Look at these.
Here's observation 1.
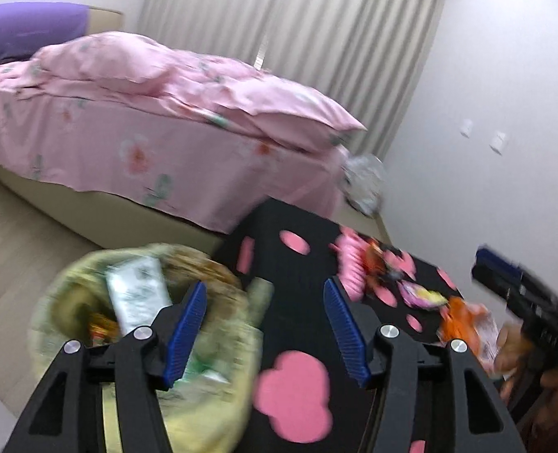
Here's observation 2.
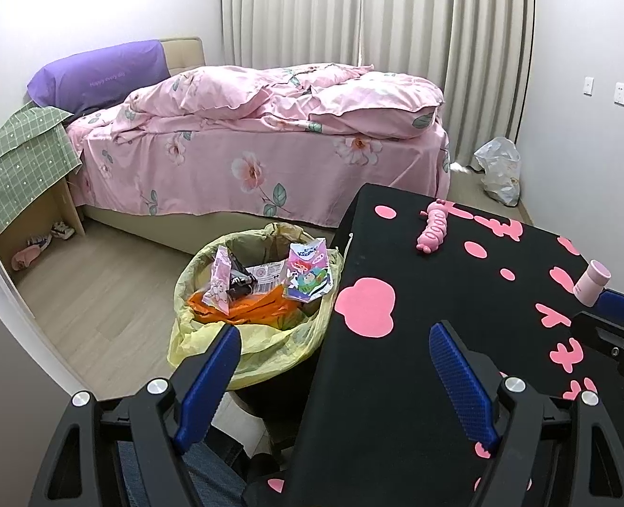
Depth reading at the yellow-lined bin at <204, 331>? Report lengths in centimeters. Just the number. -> 28.5
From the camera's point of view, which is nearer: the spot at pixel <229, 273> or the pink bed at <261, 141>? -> spot at pixel <229, 273>
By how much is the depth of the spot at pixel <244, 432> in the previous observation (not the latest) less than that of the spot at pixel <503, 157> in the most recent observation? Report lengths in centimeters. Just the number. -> 140.0
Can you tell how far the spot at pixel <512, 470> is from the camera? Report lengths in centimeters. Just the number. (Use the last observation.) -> 3.8
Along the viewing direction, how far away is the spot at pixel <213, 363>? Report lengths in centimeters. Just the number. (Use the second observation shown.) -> 8.9
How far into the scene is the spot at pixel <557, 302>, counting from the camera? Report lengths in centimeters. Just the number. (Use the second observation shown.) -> 32.8
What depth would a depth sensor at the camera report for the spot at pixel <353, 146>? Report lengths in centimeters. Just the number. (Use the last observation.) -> 64.4
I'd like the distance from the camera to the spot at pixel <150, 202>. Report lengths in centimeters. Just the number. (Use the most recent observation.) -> 105.1
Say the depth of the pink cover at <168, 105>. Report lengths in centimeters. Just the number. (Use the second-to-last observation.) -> 47.6
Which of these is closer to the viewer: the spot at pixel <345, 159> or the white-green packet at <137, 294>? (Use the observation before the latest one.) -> white-green packet at <137, 294>
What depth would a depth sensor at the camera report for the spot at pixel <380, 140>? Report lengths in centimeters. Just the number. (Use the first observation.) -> 213.5
